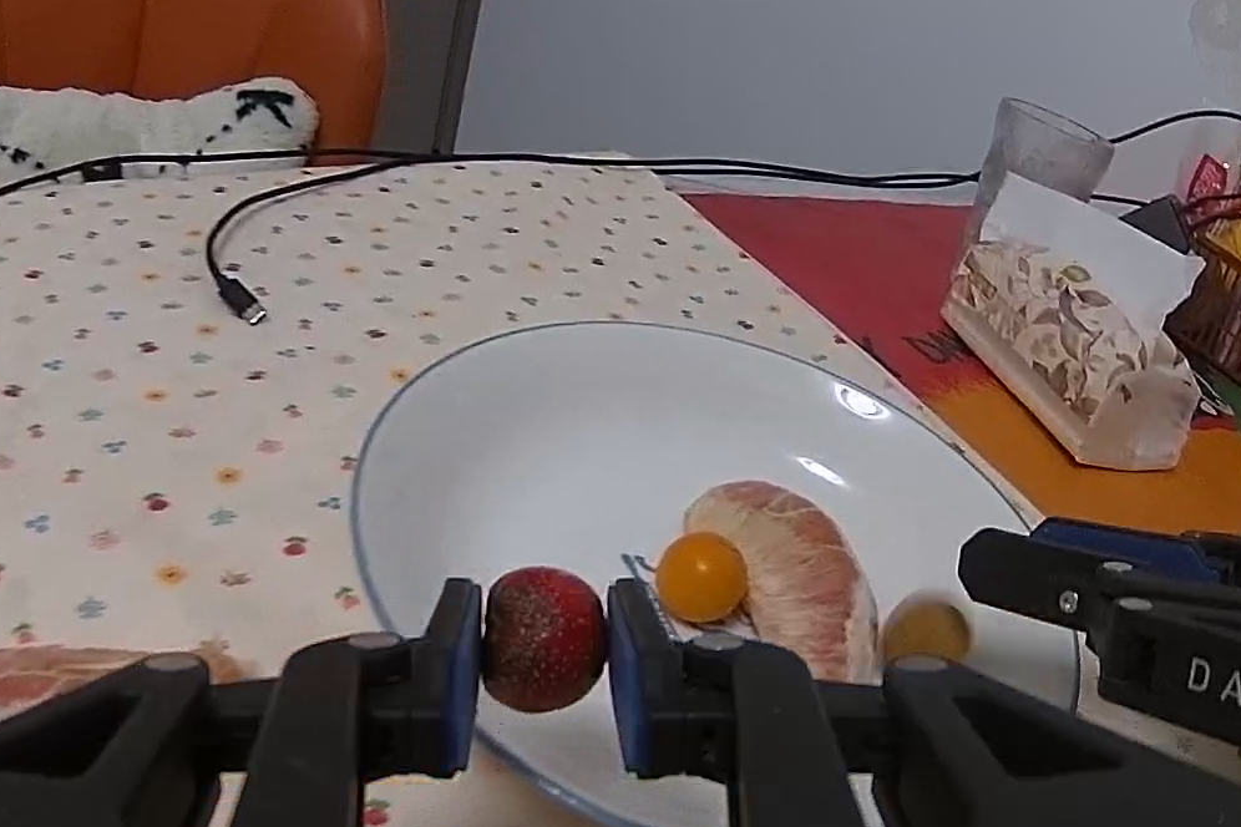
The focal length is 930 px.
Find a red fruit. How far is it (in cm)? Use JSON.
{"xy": [542, 619], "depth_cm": 14.1}
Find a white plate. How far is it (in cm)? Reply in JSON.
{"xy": [548, 445], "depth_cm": 29.6}
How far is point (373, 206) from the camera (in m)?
0.468
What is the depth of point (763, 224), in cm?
56.4
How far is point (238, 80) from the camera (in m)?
0.757
